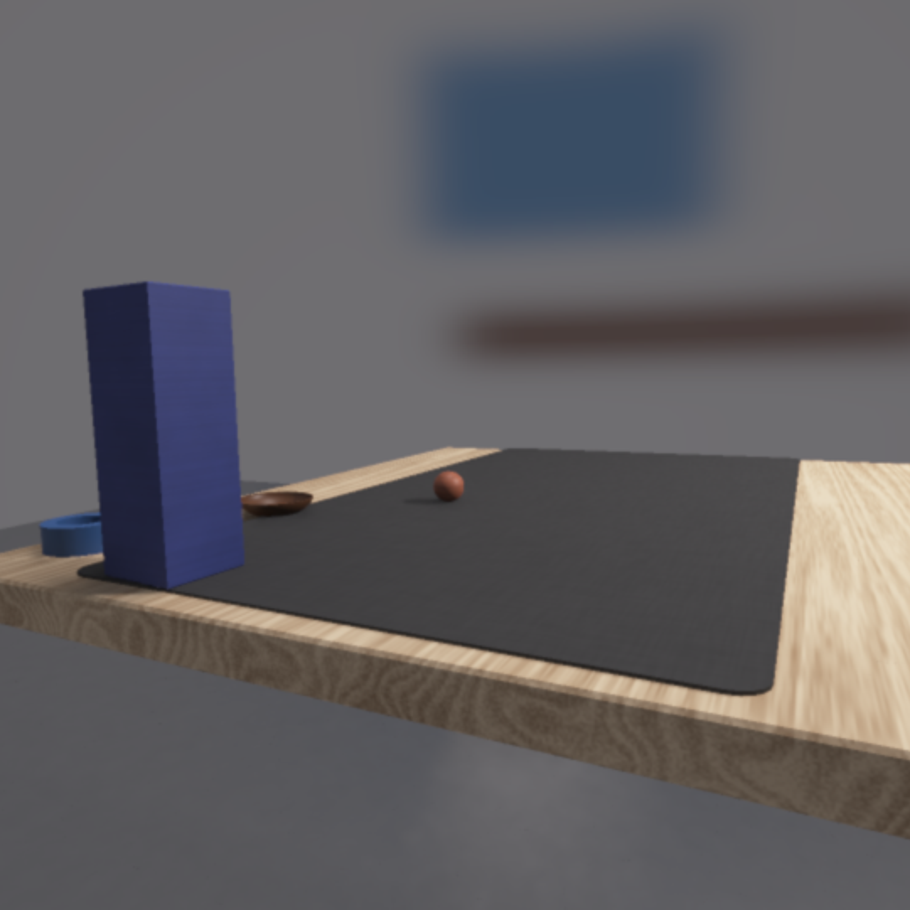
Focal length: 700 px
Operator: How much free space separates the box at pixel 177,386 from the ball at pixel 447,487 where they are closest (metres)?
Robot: 0.215
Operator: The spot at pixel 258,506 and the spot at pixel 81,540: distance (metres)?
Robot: 0.130
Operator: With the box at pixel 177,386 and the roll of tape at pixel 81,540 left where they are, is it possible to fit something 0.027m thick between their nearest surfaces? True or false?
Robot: true
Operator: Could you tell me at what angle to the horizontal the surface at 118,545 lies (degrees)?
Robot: 90
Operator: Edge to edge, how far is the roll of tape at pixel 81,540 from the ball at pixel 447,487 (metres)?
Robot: 0.243
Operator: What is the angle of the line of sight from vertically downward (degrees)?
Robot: 83
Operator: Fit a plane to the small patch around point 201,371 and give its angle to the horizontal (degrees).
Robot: 90
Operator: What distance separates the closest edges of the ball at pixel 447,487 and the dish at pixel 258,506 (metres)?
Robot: 0.102
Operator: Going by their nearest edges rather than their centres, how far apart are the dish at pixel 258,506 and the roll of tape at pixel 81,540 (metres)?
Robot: 0.091
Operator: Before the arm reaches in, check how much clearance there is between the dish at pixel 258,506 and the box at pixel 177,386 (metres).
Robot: 0.104
